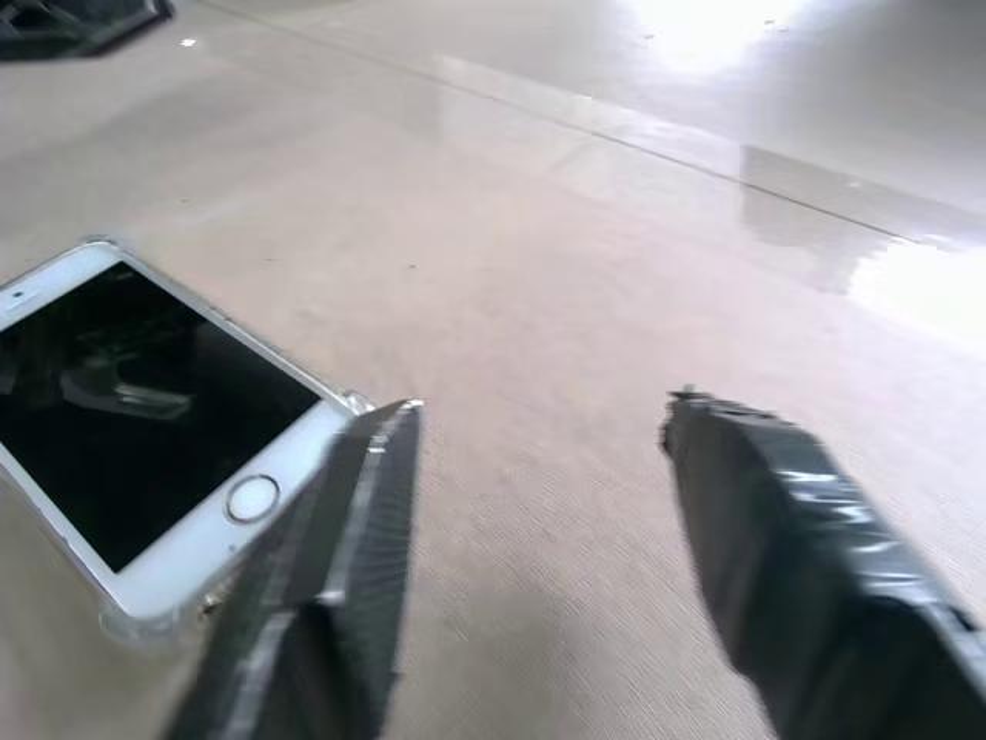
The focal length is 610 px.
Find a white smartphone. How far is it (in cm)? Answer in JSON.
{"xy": [145, 507], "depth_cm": 12.1}
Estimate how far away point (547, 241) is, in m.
0.185
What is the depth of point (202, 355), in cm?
15.0
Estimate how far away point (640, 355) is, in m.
0.153
